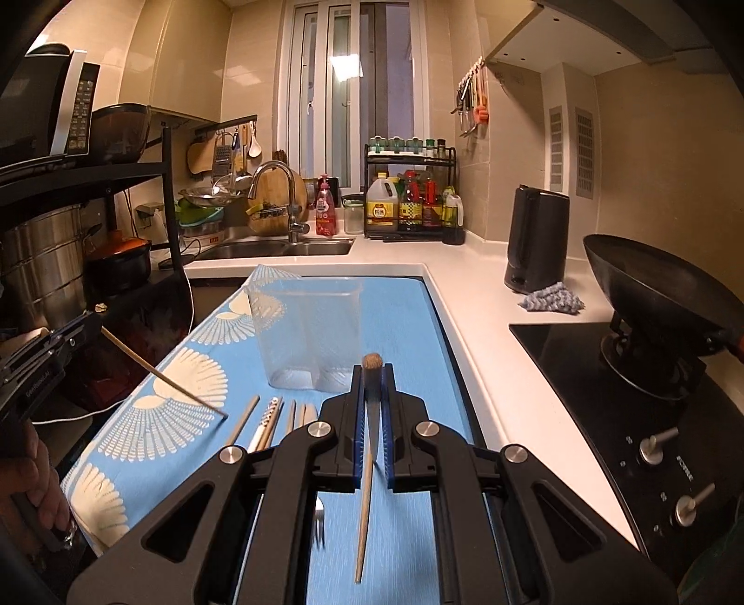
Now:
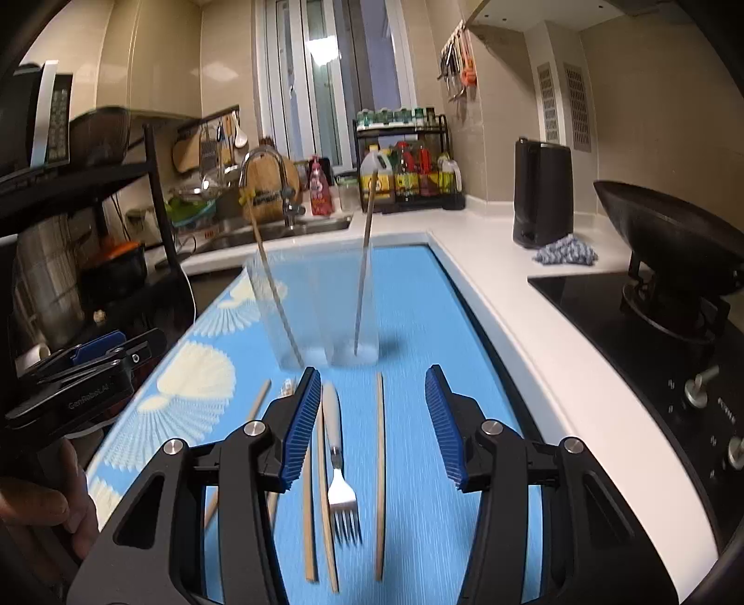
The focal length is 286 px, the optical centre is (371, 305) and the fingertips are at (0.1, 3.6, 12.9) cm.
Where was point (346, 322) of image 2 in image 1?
[333, 348]
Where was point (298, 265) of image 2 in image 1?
[295, 286]
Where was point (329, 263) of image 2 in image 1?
[324, 287]
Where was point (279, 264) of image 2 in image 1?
[277, 282]
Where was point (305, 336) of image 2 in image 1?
[294, 357]
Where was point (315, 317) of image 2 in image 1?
[305, 339]
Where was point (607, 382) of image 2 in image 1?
[564, 433]
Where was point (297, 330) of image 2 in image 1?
[287, 350]
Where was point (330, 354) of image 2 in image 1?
[315, 377]
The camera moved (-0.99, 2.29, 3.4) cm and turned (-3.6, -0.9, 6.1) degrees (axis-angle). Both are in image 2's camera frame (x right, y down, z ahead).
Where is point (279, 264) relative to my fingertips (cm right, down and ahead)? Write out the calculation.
In image 1: (277, 282)
Lens distortion: too large to triangulate
Estimated depth ≈ 31.2 cm
Right of the camera ≈ -10.5 cm
Down from the camera ≈ -4.7 cm
From the fingertips = (right, down, depth) - fingertips = (-10.5, -4.7, 31.2) - (0.1, 3.6, 12.9) = (-10.6, -8.3, 18.3) cm
Between the fingers? no
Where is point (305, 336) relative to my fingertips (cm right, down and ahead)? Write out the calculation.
In image 1: (294, 357)
Lens distortion: too large to triangulate
Estimated depth ≈ 36.2 cm
Right of the camera ≈ -8.5 cm
Down from the camera ≈ 4.1 cm
From the fingertips = (right, down, depth) - fingertips = (-8.5, 4.1, 36.2) - (0.1, 3.6, 12.9) = (-8.6, 0.5, 23.3) cm
Between the fingers? no
